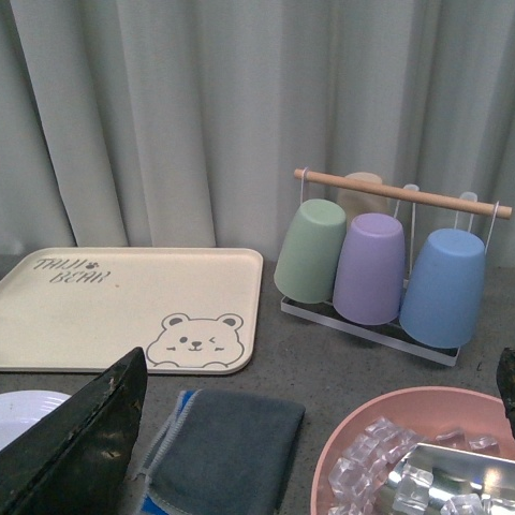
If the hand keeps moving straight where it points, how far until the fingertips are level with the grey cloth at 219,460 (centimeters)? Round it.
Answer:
16 centimeters
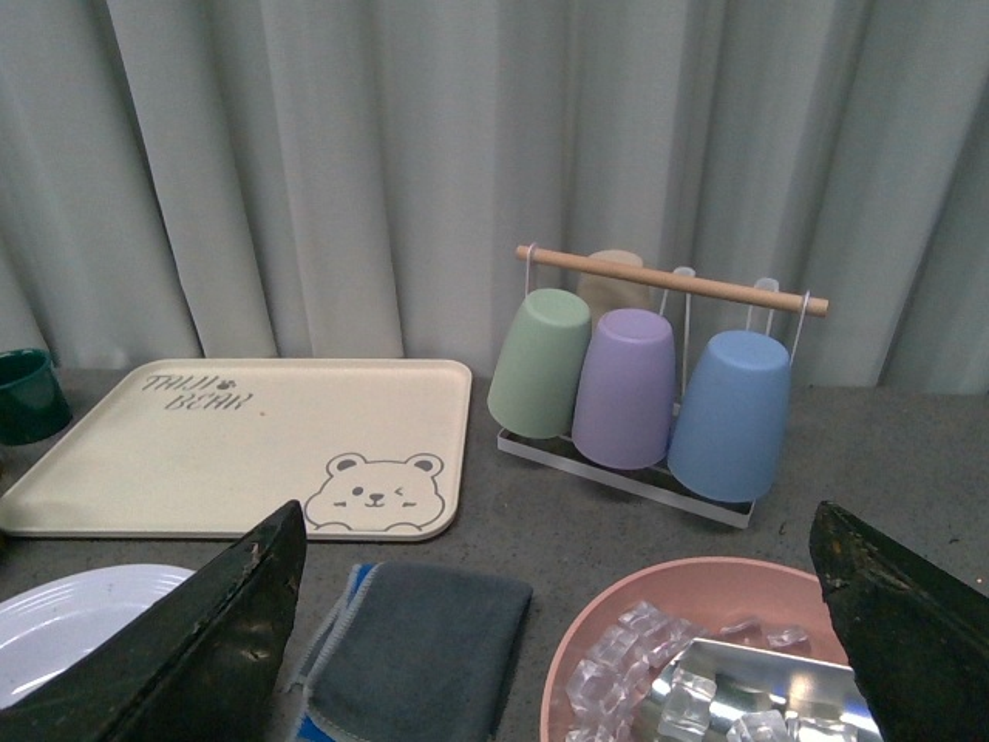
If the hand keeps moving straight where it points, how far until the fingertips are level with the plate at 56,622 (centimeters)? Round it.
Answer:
18 centimeters
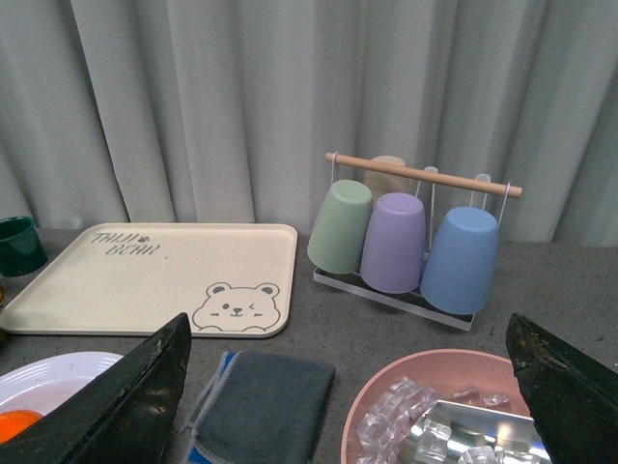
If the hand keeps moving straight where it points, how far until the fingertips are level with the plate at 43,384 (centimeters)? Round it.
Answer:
19 centimeters
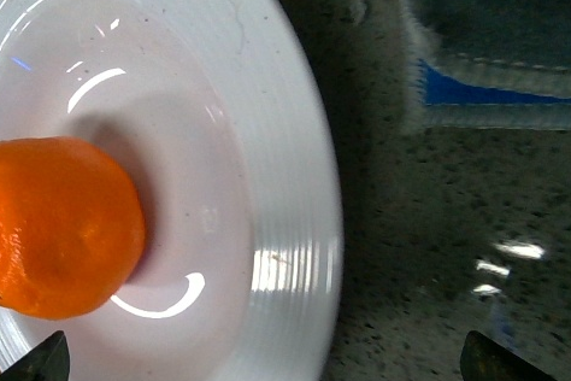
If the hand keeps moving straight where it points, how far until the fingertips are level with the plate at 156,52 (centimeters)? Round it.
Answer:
11 centimeters
